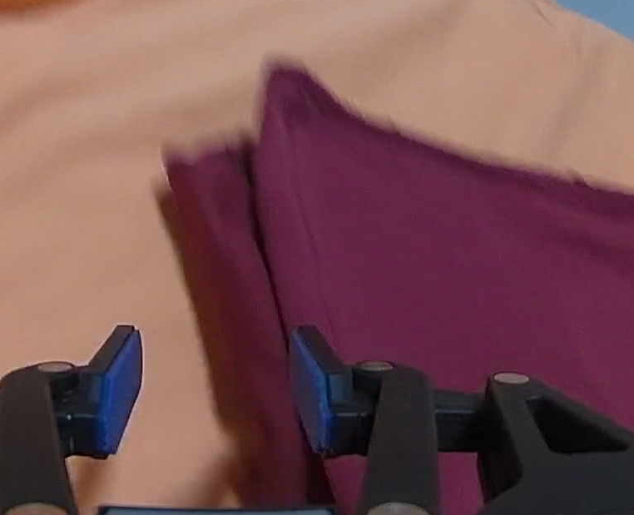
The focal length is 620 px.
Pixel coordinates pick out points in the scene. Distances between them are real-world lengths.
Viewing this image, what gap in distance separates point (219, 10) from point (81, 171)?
0.506 ft

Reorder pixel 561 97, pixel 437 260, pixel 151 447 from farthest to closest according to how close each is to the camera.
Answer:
pixel 561 97 > pixel 437 260 > pixel 151 447

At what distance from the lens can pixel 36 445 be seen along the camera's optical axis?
0.241 ft

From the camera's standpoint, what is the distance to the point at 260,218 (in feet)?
0.816

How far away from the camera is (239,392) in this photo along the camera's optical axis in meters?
0.233

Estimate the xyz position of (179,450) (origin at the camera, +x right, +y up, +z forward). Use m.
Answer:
(-0.047, -0.070, 0.211)

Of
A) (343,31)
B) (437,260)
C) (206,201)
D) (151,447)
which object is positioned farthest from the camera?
(343,31)

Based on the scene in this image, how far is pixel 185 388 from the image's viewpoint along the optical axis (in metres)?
0.224

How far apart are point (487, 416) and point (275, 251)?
0.494 ft

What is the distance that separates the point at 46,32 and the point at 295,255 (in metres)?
0.186

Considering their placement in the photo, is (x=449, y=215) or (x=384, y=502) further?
(x=449, y=215)

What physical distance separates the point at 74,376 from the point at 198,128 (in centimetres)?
21.1

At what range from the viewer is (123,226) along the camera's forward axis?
0.815 ft

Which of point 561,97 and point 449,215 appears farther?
point 561,97

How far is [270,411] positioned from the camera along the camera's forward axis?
211mm

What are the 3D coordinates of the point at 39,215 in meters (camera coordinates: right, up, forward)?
(-0.113, 0.016, 0.235)

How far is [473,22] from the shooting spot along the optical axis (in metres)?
0.482

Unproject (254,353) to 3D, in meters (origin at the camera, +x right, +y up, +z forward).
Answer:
(-0.022, -0.035, 0.223)

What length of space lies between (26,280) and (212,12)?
0.208 metres

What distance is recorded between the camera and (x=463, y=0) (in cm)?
49.3

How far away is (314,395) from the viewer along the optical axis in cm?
10.9

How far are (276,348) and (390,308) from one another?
61 mm

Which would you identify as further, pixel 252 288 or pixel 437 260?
pixel 437 260
